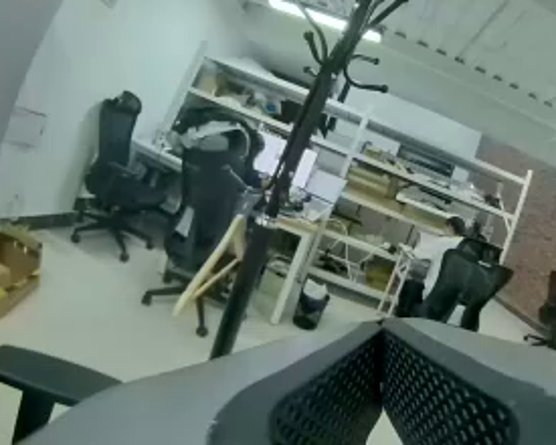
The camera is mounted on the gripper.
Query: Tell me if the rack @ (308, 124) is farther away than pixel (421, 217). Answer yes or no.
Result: no
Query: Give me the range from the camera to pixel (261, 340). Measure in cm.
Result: 196 centimetres
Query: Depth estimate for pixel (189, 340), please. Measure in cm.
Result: 172 centimetres
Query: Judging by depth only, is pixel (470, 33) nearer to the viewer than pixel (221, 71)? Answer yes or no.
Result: yes
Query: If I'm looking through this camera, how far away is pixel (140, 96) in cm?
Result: 250 centimetres
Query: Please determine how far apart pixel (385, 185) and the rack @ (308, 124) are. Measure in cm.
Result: 243 centimetres
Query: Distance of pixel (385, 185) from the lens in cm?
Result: 287 centimetres
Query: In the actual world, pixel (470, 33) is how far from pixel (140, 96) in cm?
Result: 300 centimetres
